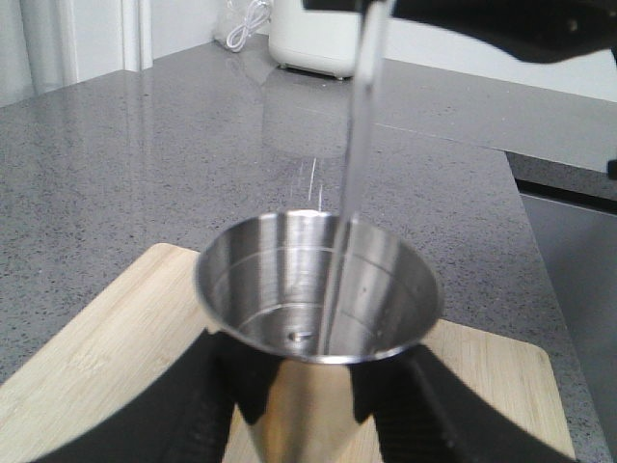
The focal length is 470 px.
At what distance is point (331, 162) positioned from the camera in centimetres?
59.1

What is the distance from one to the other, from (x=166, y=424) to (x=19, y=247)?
343 millimetres

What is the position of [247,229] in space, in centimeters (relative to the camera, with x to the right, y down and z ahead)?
(-1.4, 0.4, 10.7)

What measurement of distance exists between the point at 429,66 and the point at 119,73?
2.721 ft

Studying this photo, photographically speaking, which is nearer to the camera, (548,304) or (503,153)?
(548,304)

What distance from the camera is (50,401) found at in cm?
22.7

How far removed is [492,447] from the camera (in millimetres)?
65

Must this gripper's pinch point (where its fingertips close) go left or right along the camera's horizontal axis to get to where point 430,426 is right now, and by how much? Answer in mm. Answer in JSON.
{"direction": "right", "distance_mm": 19}

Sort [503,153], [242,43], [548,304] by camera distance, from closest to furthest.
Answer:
[548,304] → [503,153] → [242,43]

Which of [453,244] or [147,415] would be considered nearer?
[147,415]

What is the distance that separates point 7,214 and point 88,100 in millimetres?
308

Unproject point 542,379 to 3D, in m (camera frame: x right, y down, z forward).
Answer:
(0.140, 0.101, 0.289)

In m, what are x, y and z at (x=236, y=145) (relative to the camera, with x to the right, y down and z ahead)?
(-0.091, -0.084, 0.594)

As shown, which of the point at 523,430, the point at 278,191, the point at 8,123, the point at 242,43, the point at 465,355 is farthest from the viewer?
the point at 242,43

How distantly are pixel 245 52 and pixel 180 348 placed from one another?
92.4cm

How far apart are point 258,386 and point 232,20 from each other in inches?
44.16

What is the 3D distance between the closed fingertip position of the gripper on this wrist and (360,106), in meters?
0.065

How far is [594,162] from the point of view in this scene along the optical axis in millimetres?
758

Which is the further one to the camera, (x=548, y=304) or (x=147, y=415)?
(x=548, y=304)

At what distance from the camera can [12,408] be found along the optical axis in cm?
22.0

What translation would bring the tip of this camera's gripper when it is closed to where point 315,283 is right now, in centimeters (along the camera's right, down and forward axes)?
(0.2, -1.6, 0.1)

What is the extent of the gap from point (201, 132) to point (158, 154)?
93mm

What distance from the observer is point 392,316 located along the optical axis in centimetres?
10.6

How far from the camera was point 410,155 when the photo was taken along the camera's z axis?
2.152 feet

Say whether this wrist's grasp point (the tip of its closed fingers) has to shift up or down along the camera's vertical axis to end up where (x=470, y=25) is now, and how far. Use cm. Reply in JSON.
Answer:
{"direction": "up", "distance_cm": 7.7}

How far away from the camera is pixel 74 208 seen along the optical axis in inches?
16.13

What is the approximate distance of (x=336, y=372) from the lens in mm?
76
